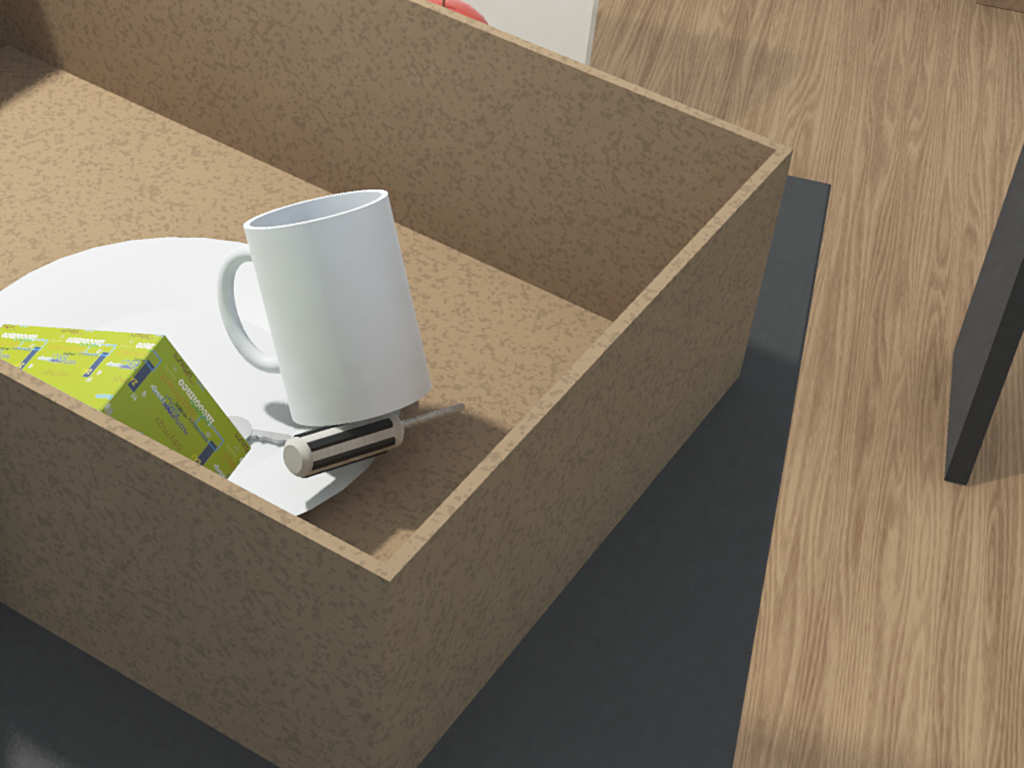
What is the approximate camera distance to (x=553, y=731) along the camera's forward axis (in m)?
0.92

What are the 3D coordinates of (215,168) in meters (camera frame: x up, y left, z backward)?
(0.146, 0.201, -1.242)

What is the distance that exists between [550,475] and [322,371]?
0.16 meters

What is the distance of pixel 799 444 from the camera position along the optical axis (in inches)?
96.24

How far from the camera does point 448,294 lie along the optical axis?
3.822ft

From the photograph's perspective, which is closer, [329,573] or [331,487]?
[329,573]

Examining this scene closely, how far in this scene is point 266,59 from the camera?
1197 millimetres

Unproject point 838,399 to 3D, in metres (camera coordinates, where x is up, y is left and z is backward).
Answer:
(-0.021, -0.449, -2.520)

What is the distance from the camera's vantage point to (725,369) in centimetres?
110.0

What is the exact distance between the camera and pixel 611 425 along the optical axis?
3.089ft

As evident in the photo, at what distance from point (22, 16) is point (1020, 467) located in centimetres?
158.6

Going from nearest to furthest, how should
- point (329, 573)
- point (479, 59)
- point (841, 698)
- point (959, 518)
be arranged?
point (329, 573), point (479, 59), point (841, 698), point (959, 518)

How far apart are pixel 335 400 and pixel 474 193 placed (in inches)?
8.98

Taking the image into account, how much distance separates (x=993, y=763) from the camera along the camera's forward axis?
6.816 feet

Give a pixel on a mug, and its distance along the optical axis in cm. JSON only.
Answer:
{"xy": [331, 308], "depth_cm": 97.6}

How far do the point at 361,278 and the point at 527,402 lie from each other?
16.4 centimetres

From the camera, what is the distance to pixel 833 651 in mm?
2179

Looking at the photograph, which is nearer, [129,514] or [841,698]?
[129,514]
